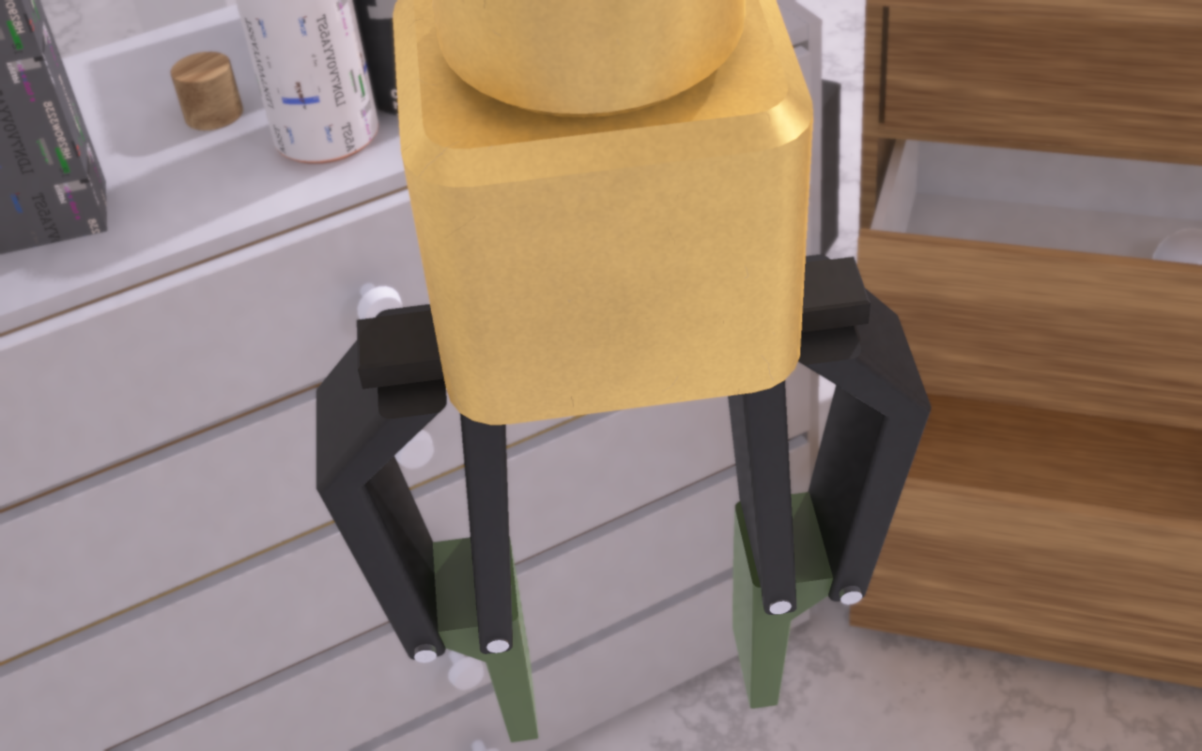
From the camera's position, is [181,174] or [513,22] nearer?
[513,22]

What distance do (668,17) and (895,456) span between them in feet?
0.383

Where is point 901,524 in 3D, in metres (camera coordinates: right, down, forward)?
(0.224, 0.111, 1.149)

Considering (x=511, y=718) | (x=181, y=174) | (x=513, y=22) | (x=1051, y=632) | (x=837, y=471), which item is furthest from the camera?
(x=1051, y=632)

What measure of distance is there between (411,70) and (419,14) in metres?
0.013

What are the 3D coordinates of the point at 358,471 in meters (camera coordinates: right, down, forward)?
(-0.043, 0.017, 0.275)

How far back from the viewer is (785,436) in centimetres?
28.2

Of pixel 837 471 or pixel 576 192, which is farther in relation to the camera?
pixel 837 471

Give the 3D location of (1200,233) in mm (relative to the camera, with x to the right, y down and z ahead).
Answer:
(462, -110, 1191)

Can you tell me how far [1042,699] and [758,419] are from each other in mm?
1159

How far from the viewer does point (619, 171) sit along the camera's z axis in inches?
8.48

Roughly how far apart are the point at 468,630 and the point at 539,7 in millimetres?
156

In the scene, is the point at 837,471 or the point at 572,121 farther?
the point at 837,471

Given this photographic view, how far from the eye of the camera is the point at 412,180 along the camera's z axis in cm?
21.8

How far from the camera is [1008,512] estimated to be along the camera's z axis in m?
1.108

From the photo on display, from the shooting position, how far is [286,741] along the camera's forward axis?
3.828ft

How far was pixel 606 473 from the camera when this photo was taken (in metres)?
1.167

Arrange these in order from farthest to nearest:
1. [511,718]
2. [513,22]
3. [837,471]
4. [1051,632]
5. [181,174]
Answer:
[1051,632], [181,174], [511,718], [837,471], [513,22]

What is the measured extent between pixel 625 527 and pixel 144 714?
384 mm

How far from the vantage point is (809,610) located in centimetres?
143.0

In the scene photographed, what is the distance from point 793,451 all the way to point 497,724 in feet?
1.096

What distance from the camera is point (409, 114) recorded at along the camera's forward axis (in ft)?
0.731

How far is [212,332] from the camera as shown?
3.033 ft
